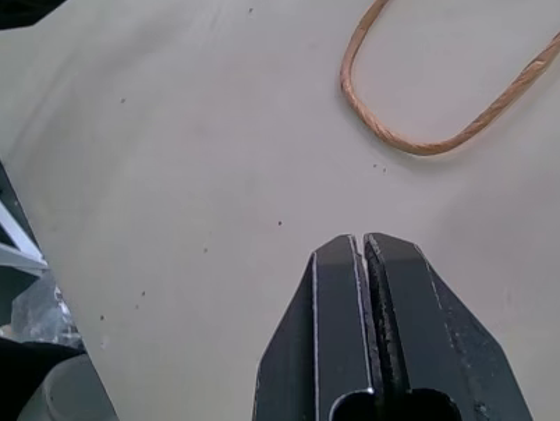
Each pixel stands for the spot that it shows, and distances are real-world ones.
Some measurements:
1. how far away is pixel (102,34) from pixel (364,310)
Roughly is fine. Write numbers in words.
Thirty centimetres.
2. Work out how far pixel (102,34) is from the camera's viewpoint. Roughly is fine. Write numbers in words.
Thirty-two centimetres.
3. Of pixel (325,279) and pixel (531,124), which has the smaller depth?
Pixel (325,279).
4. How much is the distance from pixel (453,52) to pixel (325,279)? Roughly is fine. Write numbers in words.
Twelve centimetres.
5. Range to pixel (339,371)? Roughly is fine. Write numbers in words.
Six centimetres.
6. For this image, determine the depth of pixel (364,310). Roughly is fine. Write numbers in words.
Seven centimetres.
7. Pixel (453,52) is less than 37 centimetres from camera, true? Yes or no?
Yes.
